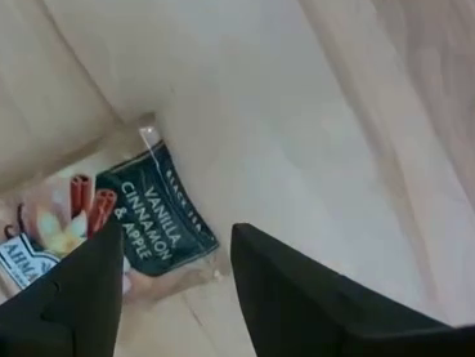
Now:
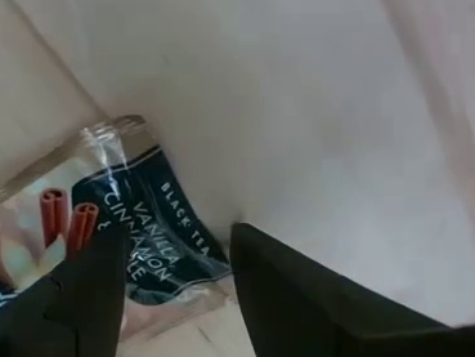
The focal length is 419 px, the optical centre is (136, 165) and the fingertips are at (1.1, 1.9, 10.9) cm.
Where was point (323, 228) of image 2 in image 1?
[288, 218]
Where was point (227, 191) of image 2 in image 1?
[215, 186]
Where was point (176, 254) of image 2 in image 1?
[178, 233]
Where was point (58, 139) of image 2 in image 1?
[86, 138]
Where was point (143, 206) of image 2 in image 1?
[154, 191]
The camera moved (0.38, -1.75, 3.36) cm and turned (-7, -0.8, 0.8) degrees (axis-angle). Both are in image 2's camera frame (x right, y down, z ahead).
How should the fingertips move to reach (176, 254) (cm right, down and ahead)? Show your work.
Match in image 1: (178, 233)
Lens distortion: small
Corrected for the turn = (178, 233) rotated by (7, 0.8, -0.8) degrees = (184, 181)
Shift in y = 181 - 254 = -73 px
Pixels from centre = 181 - 165 = 16 px
Depth = (focal length * move down - pixels from centre * move ahead) / shift = (419 * (-1.75) - 16 * 3.36) / (-73) = (-733.25 - 53.76) / (-73) = -787.01 / (-73) = 10.8 cm
Right of the camera = (x - centre x) * depth / focal length = (176 - 136) * 10.8 / 419 = 1.0 cm
Down from the camera = (y - centre y) * depth / focal length = (254 - 165) * 10.8 / 419 = 2.3 cm
From the fingertips = (right, down, depth) - fingertips = (1.0, 2.3, 10.8) - (1.1, 1.9, 10.9) = (-0.1, 0.4, -0.1) cm
Between the fingers? yes
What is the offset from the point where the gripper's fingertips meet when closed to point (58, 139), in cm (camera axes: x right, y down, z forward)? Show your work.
Match in image 1: (86, 138)
Lens distortion: small
Corrected for the turn = (86, 138) rotated by (7, 0.8, -0.8) degrees = (90, 87)
Shift in y = 87 - 139 = -52 px
Pixels from centre = 87 - 165 = -78 px
Depth = (focal length * move down - pixels from centre * move ahead) / shift = (419 * (-1.75) - (-78) * 3.36) / (-52) = (-733.25 - (-262.08)) / (-52) = -471.17 / (-52) = 9.1 cm
Right of the camera = (x - centre x) * depth / focal length = (58 - 136) * 9.1 / 419 = -1.7 cm
Down from the camera = (y - centre y) * depth / focal length = (139 - 165) * 9.1 / 419 = -0.6 cm
From the fingertips = (right, down, depth) - fingertips = (-1.7, -0.6, 9.1) - (1.1, 1.9, 10.9) = (-2.8, -2.5, -1.8) cm
Between the fingers? no
